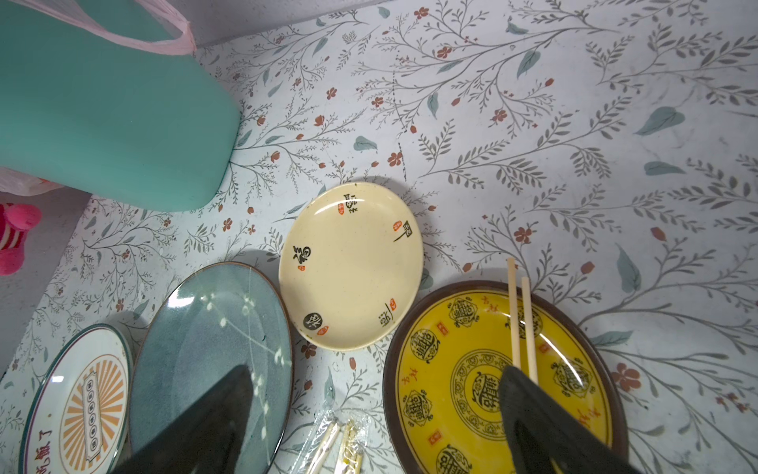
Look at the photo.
Question: How far must you still advance to be level with the yellow plate at (351,265)?
Answer: 162 mm

Question: How far must you still advance to be level with the blue-grey plate at (219,326)?
Answer: 157 mm

Question: Quick one: lateral offset from the jaws to the yellow plate at (351,265)?
Answer: left by 27 mm

Question: how much do we shift the wrist sideways to center the fingers on the blue-grey plate at (219,326)
Answer: left by 177 mm

